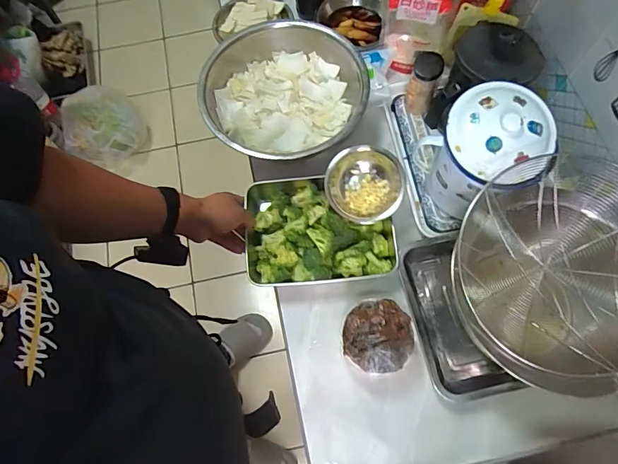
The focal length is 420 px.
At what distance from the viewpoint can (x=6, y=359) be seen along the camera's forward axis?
0.215 m

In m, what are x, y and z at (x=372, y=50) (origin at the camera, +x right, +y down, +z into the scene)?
(0.131, -0.374, 0.857)

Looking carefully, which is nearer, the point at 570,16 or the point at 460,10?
the point at 570,16

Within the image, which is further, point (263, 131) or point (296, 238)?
point (263, 131)

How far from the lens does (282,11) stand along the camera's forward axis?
887 mm

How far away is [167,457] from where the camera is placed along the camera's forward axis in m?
0.290

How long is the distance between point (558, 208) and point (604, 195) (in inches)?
2.31

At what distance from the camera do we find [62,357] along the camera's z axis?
244mm

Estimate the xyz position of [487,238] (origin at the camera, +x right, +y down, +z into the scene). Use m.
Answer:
(0.282, 0.009, 0.657)

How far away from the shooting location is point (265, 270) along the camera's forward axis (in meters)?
0.713

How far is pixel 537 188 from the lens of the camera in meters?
0.621

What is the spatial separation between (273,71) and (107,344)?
0.695 meters

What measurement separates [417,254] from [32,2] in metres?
1.960

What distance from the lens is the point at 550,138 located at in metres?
0.632

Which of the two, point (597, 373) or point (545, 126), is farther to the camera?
point (545, 126)

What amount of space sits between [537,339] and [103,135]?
1558mm

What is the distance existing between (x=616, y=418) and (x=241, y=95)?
0.832 metres

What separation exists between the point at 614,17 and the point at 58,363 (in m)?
0.778

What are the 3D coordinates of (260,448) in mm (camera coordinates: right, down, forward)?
(-147, 662, 1271)

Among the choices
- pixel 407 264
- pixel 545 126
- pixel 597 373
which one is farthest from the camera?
pixel 407 264

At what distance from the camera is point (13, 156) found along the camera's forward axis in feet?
1.200

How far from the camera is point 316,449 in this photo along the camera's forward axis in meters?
0.634

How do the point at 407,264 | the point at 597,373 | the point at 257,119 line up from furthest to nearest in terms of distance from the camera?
1. the point at 257,119
2. the point at 407,264
3. the point at 597,373
